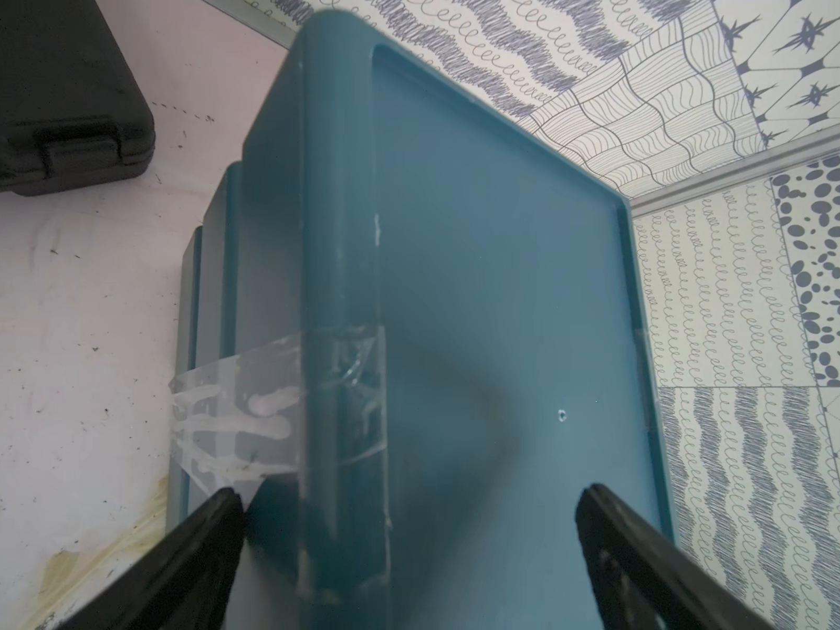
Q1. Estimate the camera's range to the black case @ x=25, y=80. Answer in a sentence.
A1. That's 6.6 inches.

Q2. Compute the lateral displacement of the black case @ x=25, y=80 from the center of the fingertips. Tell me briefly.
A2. Estimate: 7.2 inches to the left.

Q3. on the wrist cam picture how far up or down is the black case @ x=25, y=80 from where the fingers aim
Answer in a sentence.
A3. You need 4.0 inches up.

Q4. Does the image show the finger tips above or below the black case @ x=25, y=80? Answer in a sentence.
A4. The finger tips appear below the black case @ x=25, y=80 in the image.

